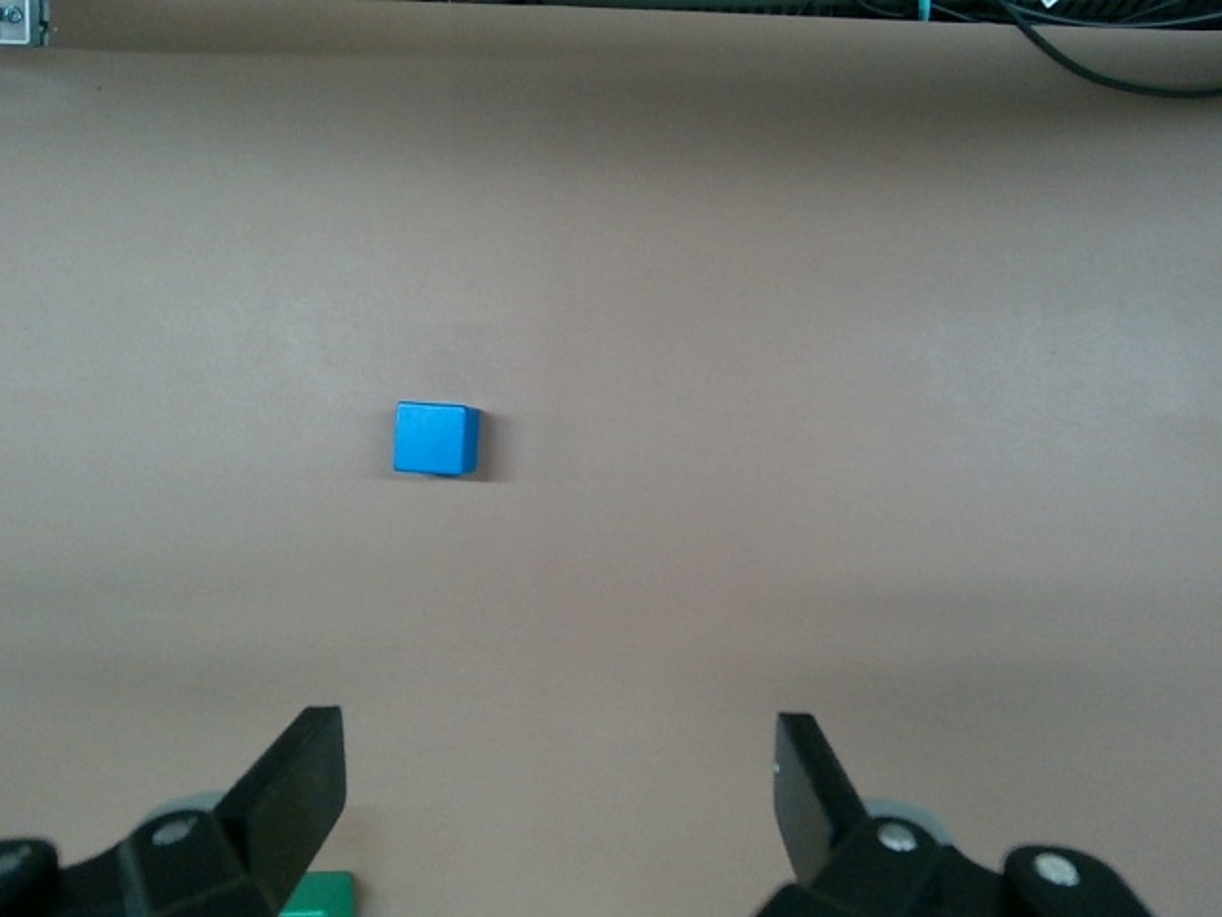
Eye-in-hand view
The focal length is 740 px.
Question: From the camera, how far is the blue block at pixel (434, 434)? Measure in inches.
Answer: 20.4

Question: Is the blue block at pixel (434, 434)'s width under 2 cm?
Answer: No.

